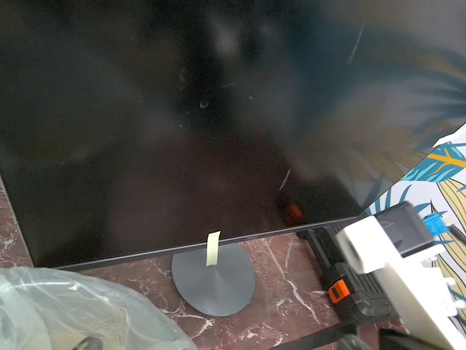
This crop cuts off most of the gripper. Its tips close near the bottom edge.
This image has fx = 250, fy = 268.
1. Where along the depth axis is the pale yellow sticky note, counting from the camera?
About 0.373 m from the camera.
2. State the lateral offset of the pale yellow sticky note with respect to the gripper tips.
Probably 0.008 m left.
